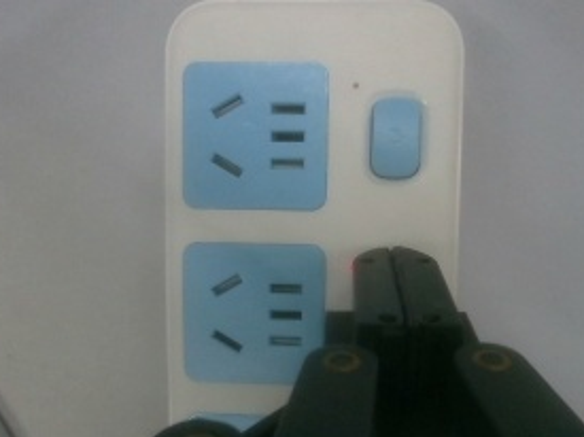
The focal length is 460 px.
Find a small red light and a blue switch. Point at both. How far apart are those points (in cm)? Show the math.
Small red light: pixel (353, 268), depth ≈ 10.8 cm
Blue switch: pixel (396, 136), depth ≈ 10.5 cm
Gap in the image plane ≈ 3.2 cm
Depth gap = 10.8 − 10.5 = 0.3 cm
Straight-line distance = √(gap in the image plane² + depth gap²) = √(3.2² + 0.3²) = 3.2 cm
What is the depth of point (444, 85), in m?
0.11
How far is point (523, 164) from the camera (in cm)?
13.4
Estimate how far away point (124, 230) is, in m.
0.14
